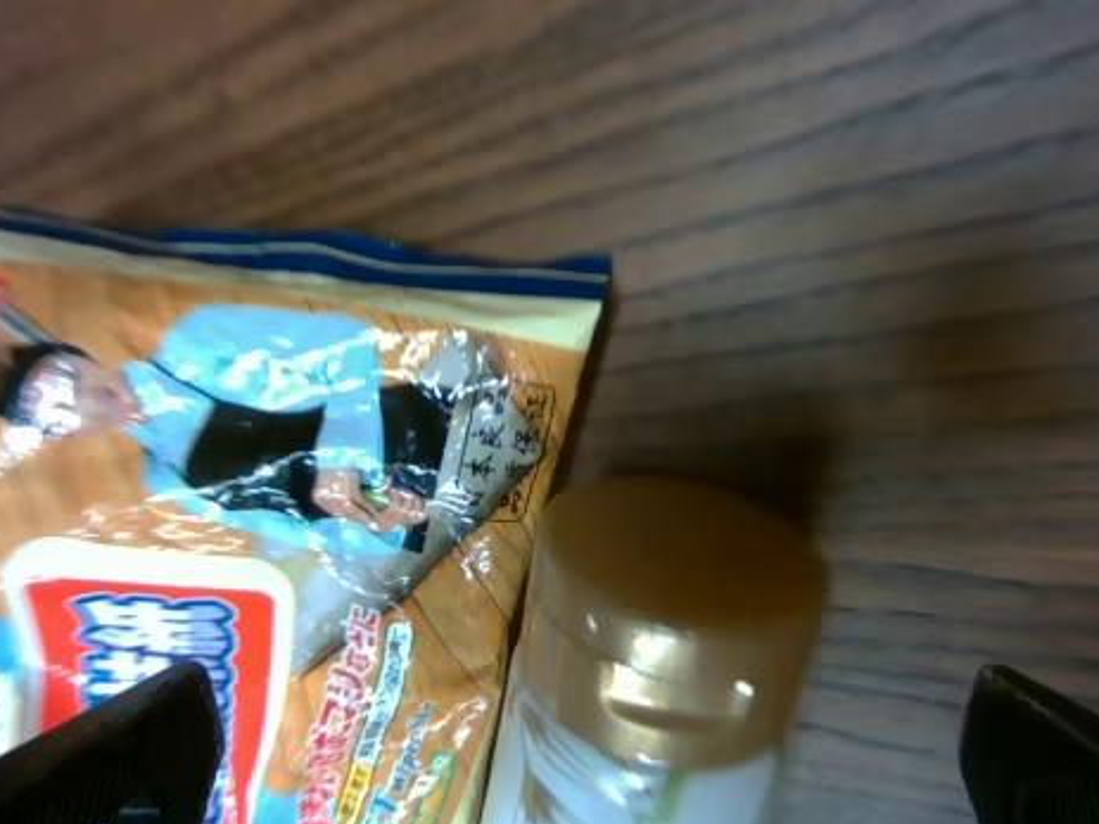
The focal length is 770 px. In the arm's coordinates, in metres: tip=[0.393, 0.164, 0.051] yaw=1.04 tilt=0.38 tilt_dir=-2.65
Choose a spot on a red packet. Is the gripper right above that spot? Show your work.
Red packet: pixel (122, 609)
Going straight down, the gripper lands at: (620, 651)
Error right in the picture ≈ -0.094 m
Error up in the picture ≈ -0.010 m, ignoring height (the point only appears above the landing spot because of the viewpoint)
Picture right, in the arm's axes = (cos(yaw), sin(yaw)) = (cos(1.04), sin(1.04)) = (0.506, 0.862)
Picture up, in the arm's axes = (-sin(yaw), cos(yaw)) = (-0.862, 0.506)
Move = error right × picture right + error up × picture up = -0.094 × (0.506, 0.862) + (-0.010) × (-0.862, 0.506) = (-0.039, -0.086) m
Goal = tip + move = (0.393, 0.164) + (-0.039, -0.086) = (0.354, 0.078) m
Length of the move = √((-0.039)² + (-0.086)²) = 0.094 m
Lined up (within 0.02 m)? 0.094 ≥ 0.02, so no
